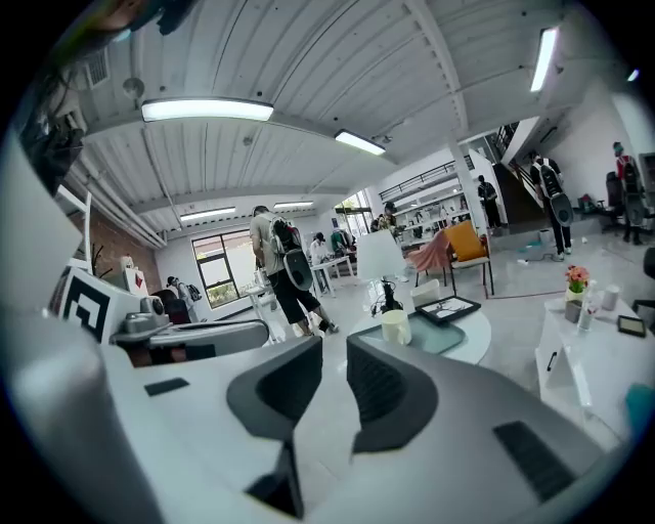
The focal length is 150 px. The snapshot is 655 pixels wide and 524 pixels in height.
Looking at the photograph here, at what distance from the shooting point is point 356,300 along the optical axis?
9.068 feet

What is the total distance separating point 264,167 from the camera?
2.484 m

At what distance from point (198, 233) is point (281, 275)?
3961 mm

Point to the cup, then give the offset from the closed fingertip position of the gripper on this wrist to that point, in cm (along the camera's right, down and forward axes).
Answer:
[396, 326], offset (18.9, 13.3, 28.4)

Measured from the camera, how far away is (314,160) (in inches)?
108.30

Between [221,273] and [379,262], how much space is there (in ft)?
15.879

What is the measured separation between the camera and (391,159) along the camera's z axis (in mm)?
3220

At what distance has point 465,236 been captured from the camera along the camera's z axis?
1.478m

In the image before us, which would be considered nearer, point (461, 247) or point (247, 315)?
point (461, 247)

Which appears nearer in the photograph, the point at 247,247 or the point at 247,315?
the point at 247,315

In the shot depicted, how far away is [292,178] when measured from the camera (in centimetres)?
322.8

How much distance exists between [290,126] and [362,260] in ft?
6.496

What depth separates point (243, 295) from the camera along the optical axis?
4240 millimetres

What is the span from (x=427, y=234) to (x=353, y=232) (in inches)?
89.86

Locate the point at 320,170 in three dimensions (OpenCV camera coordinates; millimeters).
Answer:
(-228, -2042, 3213)

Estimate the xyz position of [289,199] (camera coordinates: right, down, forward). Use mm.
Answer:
(-1152, -1692, 4019)

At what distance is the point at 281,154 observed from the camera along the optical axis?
2278 millimetres

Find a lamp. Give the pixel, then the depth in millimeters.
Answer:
(379, 261), 554 millimeters
